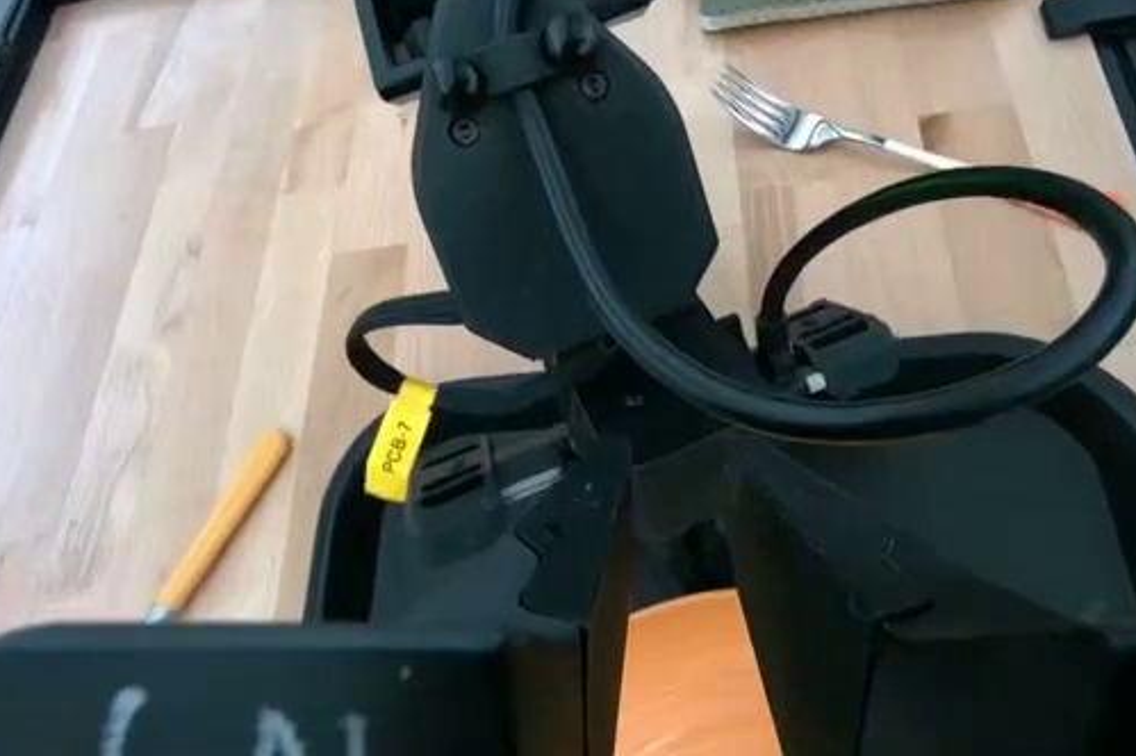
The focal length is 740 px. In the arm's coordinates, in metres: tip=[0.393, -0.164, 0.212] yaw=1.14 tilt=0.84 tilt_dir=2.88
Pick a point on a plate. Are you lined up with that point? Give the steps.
Plate: pixel (681, 670)
Going straight down, the gripper lands at: (738, 642)
Offset right in the image: about -0.021 m
Offset up in the image: about -0.011 m
Image right, in the arm's axes = (cos(yaw), sin(yaw)) = (cos(1.14), sin(1.14)) = (0.418, 0.909)
Image up, in the arm's axes = (-sin(yaw), cos(yaw)) = (-0.909, 0.418)
Move = offset right * image right + offset up * image up = -0.021 * (0.418, 0.909) + (-0.011) * (-0.909, 0.418) = (0.001, -0.024) m
Goal = tip + move = (0.393, -0.164) + (0.001, -0.024) = (0.394, -0.188) m
Length of the move = sqrt(0.001^2 + (-0.024)^2) = 0.024 m
Lined up (within 0.02 m)? 0.024 >= 0.02, so no
